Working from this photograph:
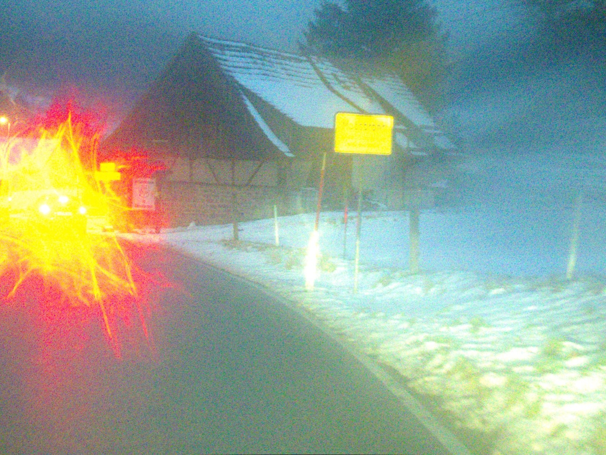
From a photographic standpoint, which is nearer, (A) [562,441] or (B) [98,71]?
(A) [562,441]

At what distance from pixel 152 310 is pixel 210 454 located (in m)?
10.1

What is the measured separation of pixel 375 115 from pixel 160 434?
12.2 meters

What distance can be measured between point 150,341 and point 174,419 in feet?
16.5

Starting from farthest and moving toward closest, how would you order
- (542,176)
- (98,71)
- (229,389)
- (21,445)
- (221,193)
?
(542,176), (221,193), (98,71), (229,389), (21,445)

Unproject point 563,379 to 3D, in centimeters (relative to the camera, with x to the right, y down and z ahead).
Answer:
(184, 106, 915)

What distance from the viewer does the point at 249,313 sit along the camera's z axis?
17274 millimetres

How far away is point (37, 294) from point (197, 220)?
3655 centimetres

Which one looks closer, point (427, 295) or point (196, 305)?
point (196, 305)

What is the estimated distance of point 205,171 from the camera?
57.0 metres

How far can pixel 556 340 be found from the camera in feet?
36.9

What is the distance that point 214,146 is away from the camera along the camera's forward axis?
56665mm

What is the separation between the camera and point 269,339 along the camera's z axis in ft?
46.3

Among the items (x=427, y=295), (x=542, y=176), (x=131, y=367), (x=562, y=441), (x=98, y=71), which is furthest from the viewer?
(x=542, y=176)

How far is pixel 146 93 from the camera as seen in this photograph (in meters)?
53.5

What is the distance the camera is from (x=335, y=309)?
1758 centimetres

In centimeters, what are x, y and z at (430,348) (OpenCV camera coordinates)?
(122, 115, 1242)

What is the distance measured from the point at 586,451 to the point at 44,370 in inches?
229

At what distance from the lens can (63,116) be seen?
5303 centimetres

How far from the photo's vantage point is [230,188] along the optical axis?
185ft

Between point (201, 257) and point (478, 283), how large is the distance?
15.2 metres

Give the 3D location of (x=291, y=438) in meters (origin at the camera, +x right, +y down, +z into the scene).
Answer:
(-0.08, 1.37, 8.47)

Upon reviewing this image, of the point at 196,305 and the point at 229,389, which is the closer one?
the point at 229,389
